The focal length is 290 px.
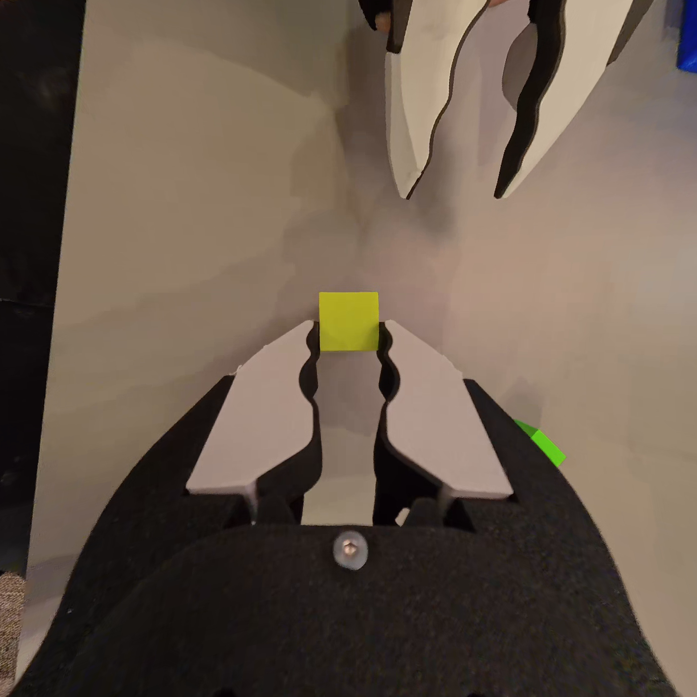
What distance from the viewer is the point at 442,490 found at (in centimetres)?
6.3

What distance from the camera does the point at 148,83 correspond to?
6.78 inches

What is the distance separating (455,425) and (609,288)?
0.693 ft

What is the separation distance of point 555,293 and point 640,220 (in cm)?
8.2

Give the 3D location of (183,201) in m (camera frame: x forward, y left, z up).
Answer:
(0.176, 0.100, 0.089)

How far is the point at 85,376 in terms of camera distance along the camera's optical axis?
17.3 cm

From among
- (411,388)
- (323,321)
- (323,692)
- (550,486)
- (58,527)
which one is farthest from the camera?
(58,527)

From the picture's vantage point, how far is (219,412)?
79mm

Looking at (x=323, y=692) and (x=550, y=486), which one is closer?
(x=323, y=692)

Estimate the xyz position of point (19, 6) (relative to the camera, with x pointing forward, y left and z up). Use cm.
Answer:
(18.8, 21.2, 22.0)

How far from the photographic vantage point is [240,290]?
0.594 ft

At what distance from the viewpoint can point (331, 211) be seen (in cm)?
18.5

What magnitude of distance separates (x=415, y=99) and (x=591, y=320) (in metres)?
0.186

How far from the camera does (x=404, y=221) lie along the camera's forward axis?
19.0cm

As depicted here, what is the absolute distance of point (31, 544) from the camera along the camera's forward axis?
17.1cm

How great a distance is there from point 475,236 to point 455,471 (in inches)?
6.91

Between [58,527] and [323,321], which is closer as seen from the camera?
[323,321]

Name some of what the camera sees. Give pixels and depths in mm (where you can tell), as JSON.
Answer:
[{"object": "green block", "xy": [543, 447]}, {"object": "yellow-green soft foam cube", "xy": [348, 321], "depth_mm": 125}]
